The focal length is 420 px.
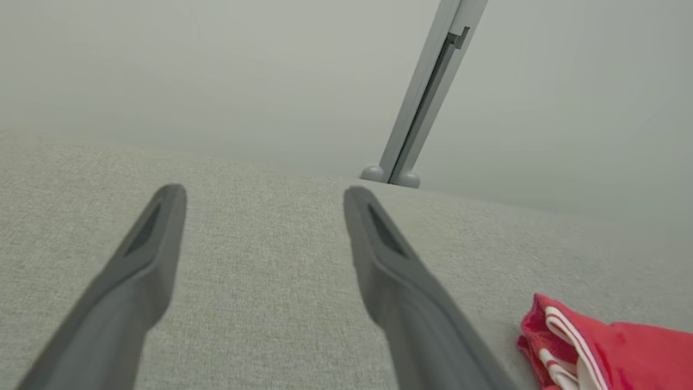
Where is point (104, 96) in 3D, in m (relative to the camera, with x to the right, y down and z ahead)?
(-0.393, -0.160, 0.624)

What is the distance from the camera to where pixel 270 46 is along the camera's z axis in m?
0.625

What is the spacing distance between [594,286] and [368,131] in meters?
0.422

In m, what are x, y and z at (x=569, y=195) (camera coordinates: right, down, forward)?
(0.418, -0.001, 0.871)

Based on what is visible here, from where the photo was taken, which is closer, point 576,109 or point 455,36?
point 455,36

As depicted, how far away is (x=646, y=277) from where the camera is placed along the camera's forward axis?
44.3cm

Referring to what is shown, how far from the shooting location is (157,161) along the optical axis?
386 mm

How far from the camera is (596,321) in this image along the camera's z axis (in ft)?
0.964

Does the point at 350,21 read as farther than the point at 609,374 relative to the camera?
Yes

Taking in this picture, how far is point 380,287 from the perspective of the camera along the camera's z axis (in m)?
0.083

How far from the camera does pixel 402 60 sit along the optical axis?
672 mm

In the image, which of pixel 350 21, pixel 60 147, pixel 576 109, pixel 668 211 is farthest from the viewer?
pixel 668 211

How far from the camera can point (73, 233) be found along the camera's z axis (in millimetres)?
268

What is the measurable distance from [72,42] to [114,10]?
87mm

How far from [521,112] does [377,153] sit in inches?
9.80

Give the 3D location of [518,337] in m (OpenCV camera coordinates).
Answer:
(0.112, 0.094, 0.305)

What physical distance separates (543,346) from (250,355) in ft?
0.577

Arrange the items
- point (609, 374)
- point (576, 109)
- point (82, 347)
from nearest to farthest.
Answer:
point (82, 347)
point (609, 374)
point (576, 109)

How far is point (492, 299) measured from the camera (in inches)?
13.36

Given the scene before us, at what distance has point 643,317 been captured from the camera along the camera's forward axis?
1.242 ft

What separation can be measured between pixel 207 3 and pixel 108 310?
0.614m

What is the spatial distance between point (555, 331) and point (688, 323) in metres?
0.199
